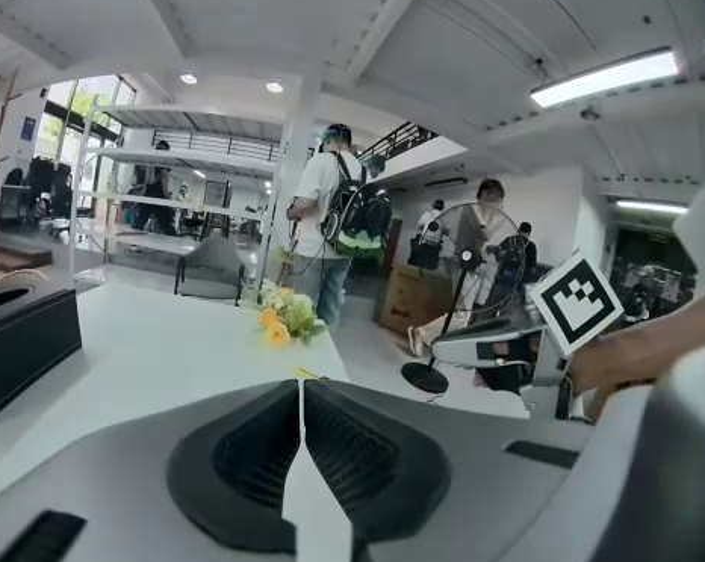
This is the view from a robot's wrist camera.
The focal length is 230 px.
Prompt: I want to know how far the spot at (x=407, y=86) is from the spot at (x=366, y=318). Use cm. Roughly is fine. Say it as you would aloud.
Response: two hundred ninety-two centimetres

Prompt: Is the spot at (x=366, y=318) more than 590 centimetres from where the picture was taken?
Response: no

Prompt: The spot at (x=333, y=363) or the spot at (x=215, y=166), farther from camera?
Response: the spot at (x=215, y=166)

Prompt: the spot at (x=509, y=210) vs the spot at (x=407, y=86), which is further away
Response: the spot at (x=509, y=210)

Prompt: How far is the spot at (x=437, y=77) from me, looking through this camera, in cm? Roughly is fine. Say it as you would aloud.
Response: one hundred ninety-two centimetres

